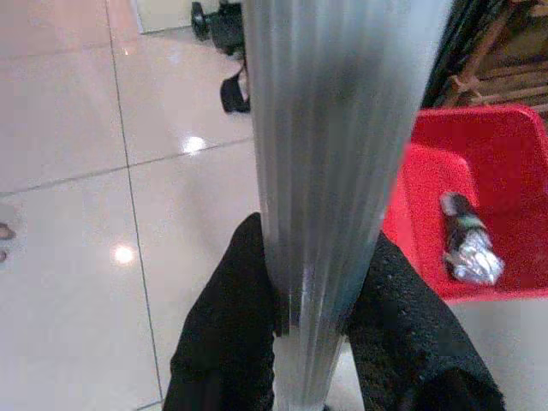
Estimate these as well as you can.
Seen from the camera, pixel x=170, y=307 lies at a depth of 753 millimetres.
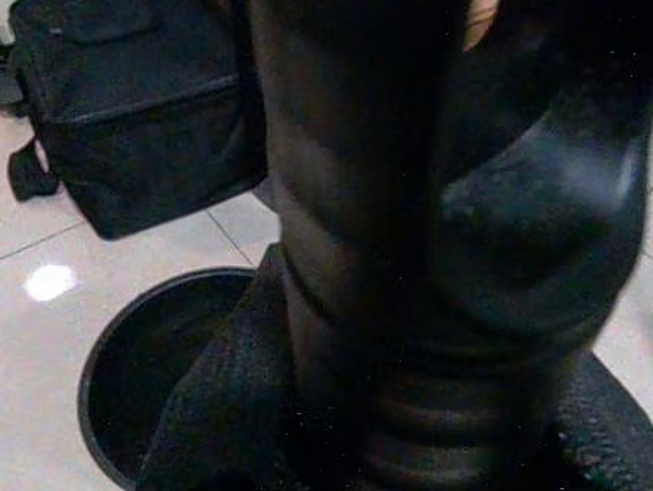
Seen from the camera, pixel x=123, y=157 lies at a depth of 937 millimetres.
